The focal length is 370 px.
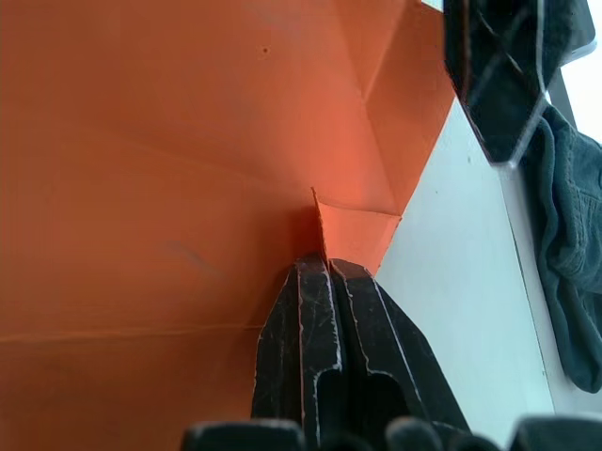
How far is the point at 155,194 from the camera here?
83 mm

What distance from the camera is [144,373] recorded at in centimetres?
7.6

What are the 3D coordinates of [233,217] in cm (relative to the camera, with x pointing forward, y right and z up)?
(9.4, -1.7, 0.1)

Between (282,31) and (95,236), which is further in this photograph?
(282,31)

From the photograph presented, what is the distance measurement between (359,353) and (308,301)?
14 mm

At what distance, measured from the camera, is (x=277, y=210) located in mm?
103

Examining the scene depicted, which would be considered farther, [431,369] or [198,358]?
[198,358]

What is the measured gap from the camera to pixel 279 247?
0.333ft

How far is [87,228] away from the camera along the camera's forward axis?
7.4cm

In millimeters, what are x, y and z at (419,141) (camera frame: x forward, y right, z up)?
(141, 46, 31)

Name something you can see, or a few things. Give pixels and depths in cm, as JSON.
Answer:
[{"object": "sheet", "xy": [189, 189], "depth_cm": 8.8}]

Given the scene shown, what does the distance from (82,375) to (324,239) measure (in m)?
0.066

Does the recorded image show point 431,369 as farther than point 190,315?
No

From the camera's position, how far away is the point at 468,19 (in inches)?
3.42

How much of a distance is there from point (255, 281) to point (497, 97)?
73 mm

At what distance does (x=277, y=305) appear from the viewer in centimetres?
7.1

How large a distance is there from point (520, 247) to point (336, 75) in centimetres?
24.6

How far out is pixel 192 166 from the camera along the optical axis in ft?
0.293
